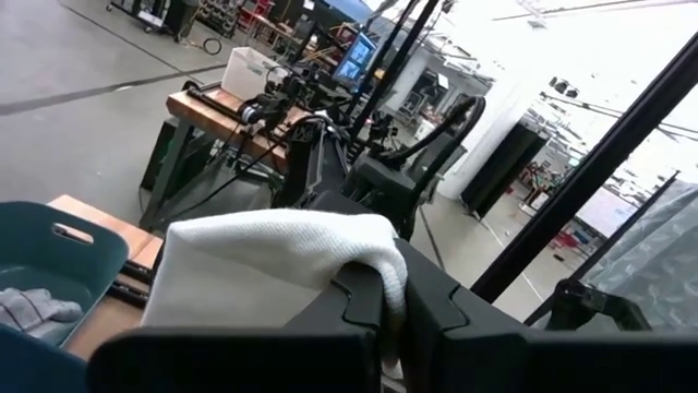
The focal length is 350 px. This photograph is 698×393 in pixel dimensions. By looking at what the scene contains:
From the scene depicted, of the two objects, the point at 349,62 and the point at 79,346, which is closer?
the point at 79,346

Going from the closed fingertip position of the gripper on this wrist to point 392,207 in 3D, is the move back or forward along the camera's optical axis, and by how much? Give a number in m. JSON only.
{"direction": "forward", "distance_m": 0.181}

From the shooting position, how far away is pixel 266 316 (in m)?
0.097

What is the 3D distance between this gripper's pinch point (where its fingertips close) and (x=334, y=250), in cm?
2.7

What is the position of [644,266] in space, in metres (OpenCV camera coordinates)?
(1.575, 0.361, 1.880)

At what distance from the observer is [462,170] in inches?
219.25

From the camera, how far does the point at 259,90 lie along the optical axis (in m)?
1.935

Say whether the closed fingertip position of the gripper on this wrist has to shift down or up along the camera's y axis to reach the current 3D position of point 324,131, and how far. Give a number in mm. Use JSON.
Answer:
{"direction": "up", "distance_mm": 118}

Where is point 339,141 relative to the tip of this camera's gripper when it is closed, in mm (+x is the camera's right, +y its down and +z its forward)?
(-27, -103, 399)

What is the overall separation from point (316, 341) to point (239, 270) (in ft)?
0.225

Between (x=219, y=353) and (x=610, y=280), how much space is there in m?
2.583

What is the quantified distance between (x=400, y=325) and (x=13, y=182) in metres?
2.206

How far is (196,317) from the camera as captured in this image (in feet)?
0.326

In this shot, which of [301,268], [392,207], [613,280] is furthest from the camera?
[613,280]

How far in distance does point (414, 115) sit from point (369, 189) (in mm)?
4986

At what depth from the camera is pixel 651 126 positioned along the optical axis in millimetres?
476

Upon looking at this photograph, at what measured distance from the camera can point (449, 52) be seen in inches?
202.62

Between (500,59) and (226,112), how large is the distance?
4.668 metres

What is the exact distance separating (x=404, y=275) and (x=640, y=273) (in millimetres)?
2414

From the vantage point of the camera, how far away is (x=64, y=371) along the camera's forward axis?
0.270 metres

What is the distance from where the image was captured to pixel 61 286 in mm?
562

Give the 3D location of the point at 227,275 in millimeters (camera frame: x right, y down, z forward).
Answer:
(-34, 21, 98)

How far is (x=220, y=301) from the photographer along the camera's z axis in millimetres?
98

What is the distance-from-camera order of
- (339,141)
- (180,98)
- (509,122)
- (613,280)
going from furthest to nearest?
1. (509,122)
2. (613,280)
3. (180,98)
4. (339,141)

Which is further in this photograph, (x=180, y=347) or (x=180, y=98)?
(x=180, y=98)

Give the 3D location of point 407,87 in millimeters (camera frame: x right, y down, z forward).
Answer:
(805, -1619, 5105)

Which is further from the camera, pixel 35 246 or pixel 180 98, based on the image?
pixel 180 98
